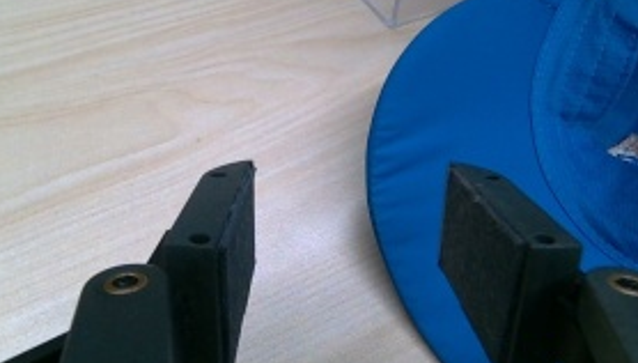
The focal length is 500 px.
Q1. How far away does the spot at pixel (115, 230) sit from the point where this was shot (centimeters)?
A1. About 15.9 cm from the camera.

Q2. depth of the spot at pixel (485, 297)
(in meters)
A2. The spot at pixel (485, 297) sits about 0.086 m away.

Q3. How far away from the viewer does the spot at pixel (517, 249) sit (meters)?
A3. Roughly 0.074 m.

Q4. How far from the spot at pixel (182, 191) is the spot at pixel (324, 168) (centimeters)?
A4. About 5.0 cm apart.

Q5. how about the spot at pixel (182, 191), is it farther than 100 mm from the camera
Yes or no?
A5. yes

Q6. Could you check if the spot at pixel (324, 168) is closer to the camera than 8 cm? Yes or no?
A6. no

